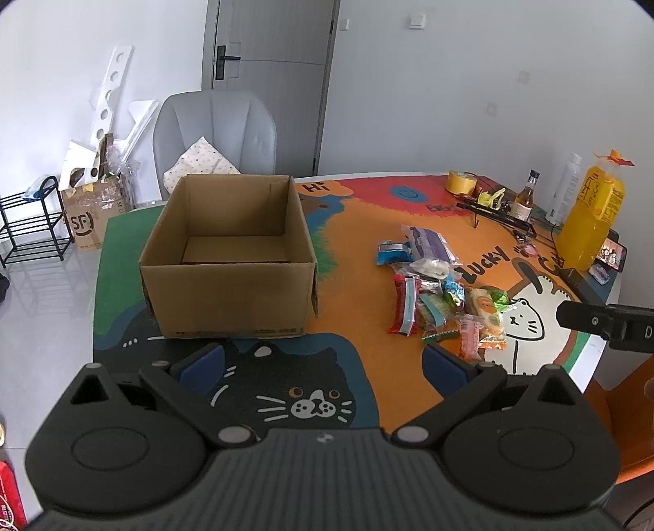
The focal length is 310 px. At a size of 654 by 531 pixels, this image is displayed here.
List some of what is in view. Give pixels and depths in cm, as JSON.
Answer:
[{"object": "table", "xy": [352, 229], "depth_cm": 52.0}]

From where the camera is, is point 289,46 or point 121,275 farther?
point 289,46

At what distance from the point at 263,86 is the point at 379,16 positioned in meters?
0.887

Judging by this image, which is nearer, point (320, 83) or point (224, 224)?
point (224, 224)

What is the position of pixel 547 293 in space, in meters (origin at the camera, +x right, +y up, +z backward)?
(0.407, -0.036, -0.446)

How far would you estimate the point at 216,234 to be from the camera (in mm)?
436

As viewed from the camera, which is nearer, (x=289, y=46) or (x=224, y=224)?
(x=224, y=224)

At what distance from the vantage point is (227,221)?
1.399 feet

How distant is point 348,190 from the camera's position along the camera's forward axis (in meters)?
0.659

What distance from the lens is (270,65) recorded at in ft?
5.393

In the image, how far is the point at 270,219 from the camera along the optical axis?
438 mm

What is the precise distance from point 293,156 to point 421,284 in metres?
2.040

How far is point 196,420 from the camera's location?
6.2 cm

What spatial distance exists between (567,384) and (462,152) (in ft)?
4.280

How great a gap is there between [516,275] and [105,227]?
1.931 m

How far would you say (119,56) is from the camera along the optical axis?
1.116m

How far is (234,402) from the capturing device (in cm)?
25.3

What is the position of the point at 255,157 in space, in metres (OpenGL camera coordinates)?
(-0.268, 0.451, -1.102)
